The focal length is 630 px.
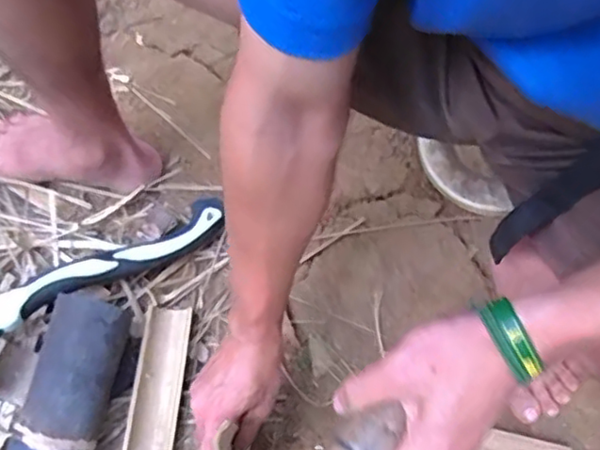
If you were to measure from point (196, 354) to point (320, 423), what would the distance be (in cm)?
16.9

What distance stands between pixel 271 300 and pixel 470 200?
34.9 cm

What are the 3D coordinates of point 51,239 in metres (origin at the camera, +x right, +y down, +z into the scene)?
(-0.302, 0.025, 0.795)

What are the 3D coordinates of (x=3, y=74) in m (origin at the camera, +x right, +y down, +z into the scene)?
(-0.386, -0.186, 0.894)

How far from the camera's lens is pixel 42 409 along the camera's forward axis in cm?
64.1

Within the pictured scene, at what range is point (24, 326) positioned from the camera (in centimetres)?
73.8

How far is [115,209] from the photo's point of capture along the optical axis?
0.806m

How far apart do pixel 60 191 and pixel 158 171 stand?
0.120 meters

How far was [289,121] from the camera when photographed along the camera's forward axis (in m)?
0.417

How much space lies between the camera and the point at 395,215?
2.612 feet

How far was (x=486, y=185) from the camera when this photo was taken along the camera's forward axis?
2.531 feet

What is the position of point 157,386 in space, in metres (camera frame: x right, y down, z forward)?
(-0.164, 0.191, 0.719)

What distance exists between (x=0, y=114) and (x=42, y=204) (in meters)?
0.150

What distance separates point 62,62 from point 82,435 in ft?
1.188

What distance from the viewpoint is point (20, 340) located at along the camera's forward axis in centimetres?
73.8

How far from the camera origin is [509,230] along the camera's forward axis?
52.5cm

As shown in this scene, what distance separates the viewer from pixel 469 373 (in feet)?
1.085
